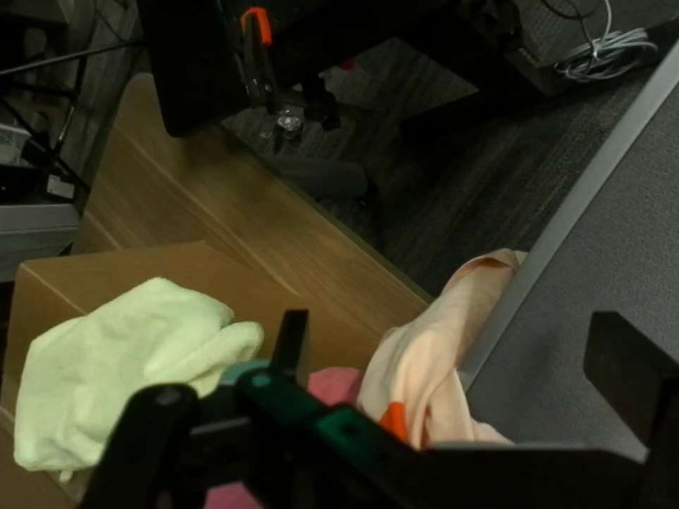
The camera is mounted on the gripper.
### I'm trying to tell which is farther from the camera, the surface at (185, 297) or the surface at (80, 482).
the surface at (80, 482)

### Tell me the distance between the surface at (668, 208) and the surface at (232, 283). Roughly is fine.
556 mm

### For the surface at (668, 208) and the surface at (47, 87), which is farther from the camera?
the surface at (47, 87)

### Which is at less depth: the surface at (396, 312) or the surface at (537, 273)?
the surface at (537, 273)

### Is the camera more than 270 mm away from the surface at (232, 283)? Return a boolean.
true

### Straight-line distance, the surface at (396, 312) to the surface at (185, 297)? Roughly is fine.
263 mm

